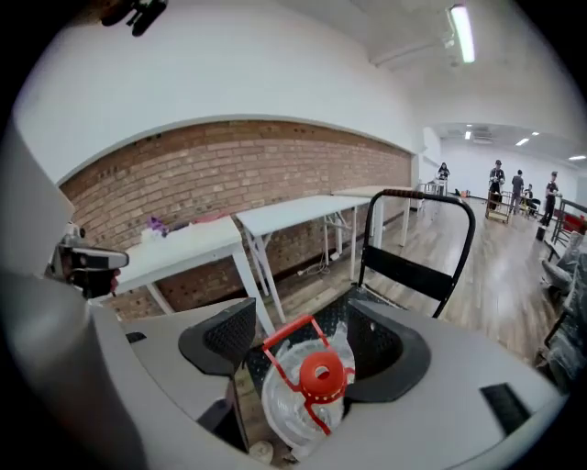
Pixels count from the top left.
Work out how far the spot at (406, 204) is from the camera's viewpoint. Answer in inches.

~54.5 inches

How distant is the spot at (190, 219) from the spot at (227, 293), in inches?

~27.4 inches

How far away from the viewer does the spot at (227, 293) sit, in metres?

~1.097 metres

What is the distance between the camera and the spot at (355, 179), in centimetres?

~159.2 centimetres

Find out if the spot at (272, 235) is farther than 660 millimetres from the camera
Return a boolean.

True

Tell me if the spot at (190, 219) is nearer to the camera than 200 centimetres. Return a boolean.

True

